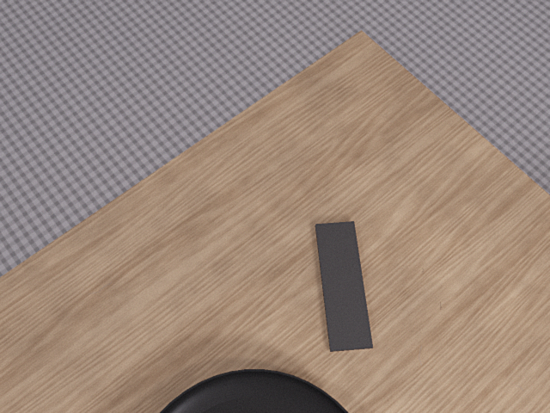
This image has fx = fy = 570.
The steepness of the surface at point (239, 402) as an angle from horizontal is 1°.
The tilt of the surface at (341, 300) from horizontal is 0°.
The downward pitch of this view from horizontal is 65°.
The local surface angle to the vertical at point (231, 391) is 64°.
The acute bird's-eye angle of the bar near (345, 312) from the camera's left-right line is 85°.
